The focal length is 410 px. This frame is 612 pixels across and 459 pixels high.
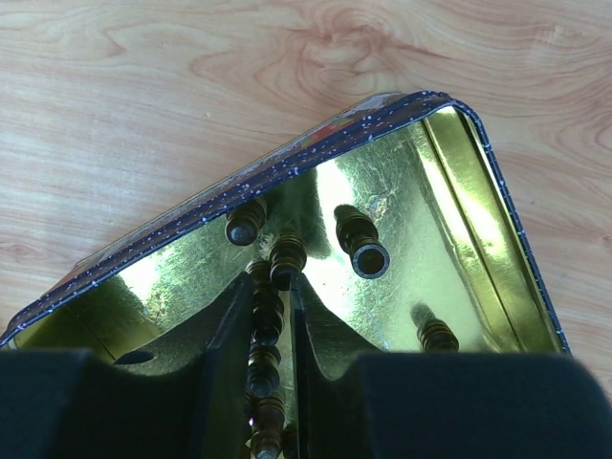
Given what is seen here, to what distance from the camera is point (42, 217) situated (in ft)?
0.550

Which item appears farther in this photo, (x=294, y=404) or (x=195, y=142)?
(x=294, y=404)

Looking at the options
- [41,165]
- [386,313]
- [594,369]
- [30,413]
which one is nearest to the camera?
[30,413]

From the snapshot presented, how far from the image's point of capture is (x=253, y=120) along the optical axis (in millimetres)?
161

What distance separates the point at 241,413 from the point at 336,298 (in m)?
0.083

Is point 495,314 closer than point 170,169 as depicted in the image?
No

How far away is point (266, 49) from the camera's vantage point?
15.3cm

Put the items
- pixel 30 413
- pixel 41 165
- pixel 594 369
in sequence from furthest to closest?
pixel 594 369
pixel 41 165
pixel 30 413

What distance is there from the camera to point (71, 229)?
0.170 metres

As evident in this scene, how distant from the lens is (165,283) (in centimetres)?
17.8

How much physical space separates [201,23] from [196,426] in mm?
139

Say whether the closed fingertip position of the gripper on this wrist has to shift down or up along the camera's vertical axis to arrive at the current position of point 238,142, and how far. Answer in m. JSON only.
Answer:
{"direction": "up", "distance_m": 0.053}

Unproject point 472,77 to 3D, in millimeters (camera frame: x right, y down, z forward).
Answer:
(65, -59, 162)

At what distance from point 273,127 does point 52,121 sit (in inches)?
3.42

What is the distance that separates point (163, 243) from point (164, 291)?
6.7 cm

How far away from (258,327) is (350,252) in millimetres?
42

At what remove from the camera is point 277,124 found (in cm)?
16.2

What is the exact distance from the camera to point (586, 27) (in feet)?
0.521

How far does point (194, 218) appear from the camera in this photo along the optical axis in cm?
12.2

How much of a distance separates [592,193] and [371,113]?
0.394 ft

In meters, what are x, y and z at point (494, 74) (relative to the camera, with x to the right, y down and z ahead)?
(0.073, -0.061, 0.162)

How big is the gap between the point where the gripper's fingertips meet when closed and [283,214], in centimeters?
3.4

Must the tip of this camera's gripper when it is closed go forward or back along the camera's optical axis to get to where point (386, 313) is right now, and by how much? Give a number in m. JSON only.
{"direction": "forward", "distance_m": 0.043}

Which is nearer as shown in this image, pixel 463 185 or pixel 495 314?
pixel 463 185

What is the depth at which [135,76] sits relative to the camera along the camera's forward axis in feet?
0.500

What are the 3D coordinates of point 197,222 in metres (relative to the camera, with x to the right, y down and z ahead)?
(-0.031, -0.002, 0.118)

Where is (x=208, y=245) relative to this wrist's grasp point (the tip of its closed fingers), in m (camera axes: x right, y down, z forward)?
(-0.029, -0.012, 0.025)
